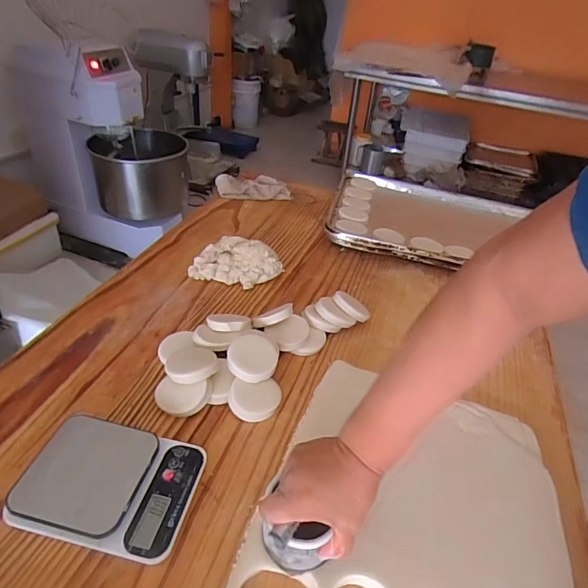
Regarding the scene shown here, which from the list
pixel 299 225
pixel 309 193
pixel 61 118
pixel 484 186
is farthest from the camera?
pixel 484 186

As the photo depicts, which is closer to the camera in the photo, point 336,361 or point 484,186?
point 336,361

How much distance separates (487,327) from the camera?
13.18 inches

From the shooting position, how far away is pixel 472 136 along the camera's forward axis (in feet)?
6.877

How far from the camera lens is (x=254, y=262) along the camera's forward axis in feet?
2.688

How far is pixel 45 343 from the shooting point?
2.112 ft

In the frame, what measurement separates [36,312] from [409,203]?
126.1cm

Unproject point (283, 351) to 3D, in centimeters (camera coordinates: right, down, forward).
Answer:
(-1.6, 9.1, 68.6)

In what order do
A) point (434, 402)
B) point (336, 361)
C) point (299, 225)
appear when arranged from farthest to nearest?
1. point (299, 225)
2. point (336, 361)
3. point (434, 402)

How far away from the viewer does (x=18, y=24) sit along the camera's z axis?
1220 mm

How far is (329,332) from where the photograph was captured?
0.733m

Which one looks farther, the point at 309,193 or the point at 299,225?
the point at 309,193

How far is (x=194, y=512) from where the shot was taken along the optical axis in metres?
0.492

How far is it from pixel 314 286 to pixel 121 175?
3.481 ft

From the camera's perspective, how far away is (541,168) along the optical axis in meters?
2.063

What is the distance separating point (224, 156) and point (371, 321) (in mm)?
1784

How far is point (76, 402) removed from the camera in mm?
570

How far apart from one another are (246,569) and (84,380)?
0.342 m

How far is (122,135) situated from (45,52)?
329 millimetres

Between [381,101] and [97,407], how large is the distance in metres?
1.980

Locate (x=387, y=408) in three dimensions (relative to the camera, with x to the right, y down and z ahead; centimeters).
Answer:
(8.5, 10.4, 39.0)

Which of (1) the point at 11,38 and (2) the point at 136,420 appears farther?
(1) the point at 11,38

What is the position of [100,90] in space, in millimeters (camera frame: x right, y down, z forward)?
(-613, -645, 1359)
